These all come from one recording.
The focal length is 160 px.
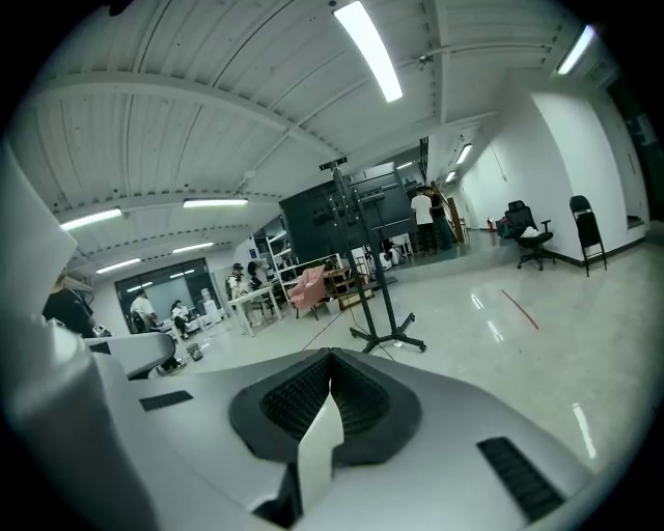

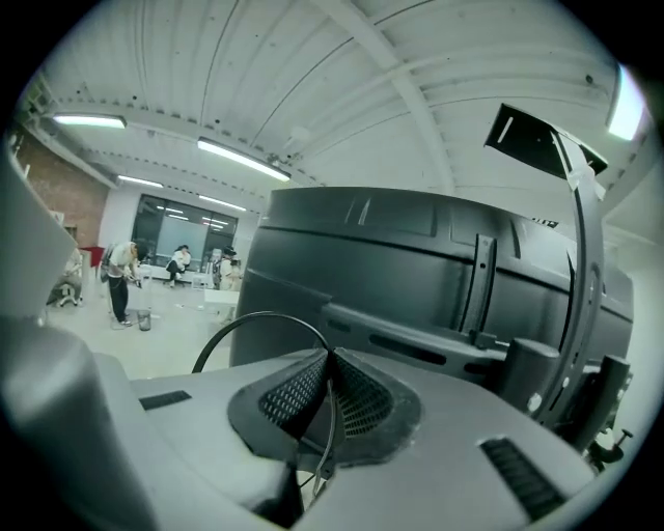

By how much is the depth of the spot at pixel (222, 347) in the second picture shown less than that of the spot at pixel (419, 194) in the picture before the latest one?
1.42 m
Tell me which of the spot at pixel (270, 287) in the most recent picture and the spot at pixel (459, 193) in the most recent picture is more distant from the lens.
the spot at pixel (459, 193) in the most recent picture
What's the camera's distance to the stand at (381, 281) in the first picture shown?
1.30 m
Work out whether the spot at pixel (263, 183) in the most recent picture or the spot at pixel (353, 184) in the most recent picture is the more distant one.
the spot at pixel (263, 183) in the most recent picture
